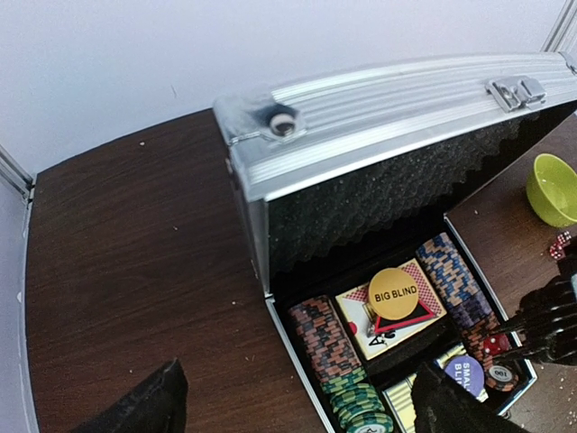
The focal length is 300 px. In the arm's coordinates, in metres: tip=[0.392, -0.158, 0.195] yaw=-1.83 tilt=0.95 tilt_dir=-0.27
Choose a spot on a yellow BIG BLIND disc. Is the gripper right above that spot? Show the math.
Yellow BIG BLIND disc: at (393, 292)
Where the gripper would land: (295, 384)
Error right in the image ~ 0.085 m
Error up in the image ~ 0.077 m
Image right, in the arm's axes = (cos(yaw), sin(yaw)) = (cos(-1.83), sin(-1.83)) = (-0.256, -0.967)
Image up, in the arm's axes = (-sin(yaw), cos(yaw)) = (0.967, -0.256)
Move = error right * image right + error up * image up = 0.085 * (-0.256, -0.967) + 0.077 * (0.967, -0.256) = (0.053, -0.102) m
Goal = tip + move = (0.392, -0.158) + (0.053, -0.102) = (0.445, -0.260) m
Length of the move = sqrt(0.053**2 + (-0.102)**2) = 0.115 m
Lined up (within 0.02 m)? 0.115 >= 0.02, so no
